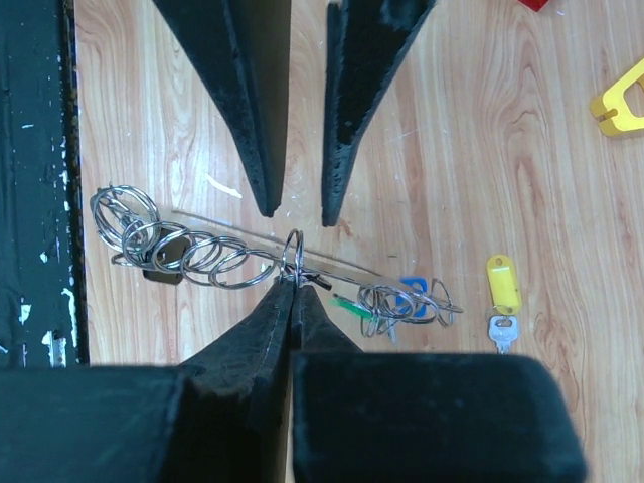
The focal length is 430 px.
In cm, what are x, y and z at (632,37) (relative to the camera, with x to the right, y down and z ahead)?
(27.1, -17.8, 37.8)

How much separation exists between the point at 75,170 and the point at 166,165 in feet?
0.243

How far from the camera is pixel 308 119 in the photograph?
35.1 centimetres

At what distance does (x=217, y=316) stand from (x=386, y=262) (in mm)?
140

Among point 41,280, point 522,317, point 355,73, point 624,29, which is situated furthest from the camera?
point 624,29

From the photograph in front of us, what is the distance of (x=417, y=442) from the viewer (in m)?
0.031

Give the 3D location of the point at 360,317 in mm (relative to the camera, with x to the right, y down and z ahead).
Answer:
(30, 60, 342)

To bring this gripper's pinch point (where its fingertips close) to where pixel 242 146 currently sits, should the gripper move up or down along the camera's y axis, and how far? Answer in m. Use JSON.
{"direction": "up", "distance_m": 0.043}

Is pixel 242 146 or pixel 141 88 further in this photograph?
pixel 141 88

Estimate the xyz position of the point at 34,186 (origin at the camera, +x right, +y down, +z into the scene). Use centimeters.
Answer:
(-22.5, -4.3, 33.0)

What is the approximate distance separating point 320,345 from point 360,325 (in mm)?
258

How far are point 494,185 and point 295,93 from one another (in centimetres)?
18.1

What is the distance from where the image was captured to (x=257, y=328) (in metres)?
0.100

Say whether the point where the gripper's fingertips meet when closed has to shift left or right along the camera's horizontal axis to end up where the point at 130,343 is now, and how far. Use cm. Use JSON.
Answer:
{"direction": "left", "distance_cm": 13.8}

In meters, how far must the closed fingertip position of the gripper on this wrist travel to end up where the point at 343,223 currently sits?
0.202

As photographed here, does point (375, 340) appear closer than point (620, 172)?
Yes

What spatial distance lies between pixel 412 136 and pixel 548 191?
0.124m

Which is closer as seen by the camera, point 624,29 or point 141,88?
point 141,88

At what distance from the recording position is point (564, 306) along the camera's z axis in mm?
356

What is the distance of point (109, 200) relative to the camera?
0.330 m

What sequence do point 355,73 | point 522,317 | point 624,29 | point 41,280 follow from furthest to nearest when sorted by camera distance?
point 624,29
point 522,317
point 41,280
point 355,73

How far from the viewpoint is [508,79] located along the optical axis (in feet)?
1.203

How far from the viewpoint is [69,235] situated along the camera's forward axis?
1.083 feet

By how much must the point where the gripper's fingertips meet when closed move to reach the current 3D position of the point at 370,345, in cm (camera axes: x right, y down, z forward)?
(4.8, 6.5, 19.4)

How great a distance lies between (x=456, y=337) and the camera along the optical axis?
1.140ft

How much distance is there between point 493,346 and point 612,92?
23.0cm

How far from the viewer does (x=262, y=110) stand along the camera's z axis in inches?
4.09
